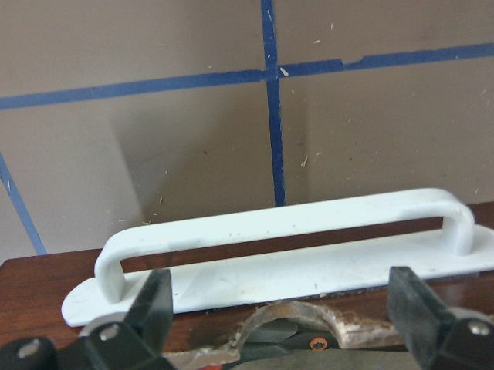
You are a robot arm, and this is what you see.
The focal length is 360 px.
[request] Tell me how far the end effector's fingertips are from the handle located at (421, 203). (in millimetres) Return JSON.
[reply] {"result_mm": 81}
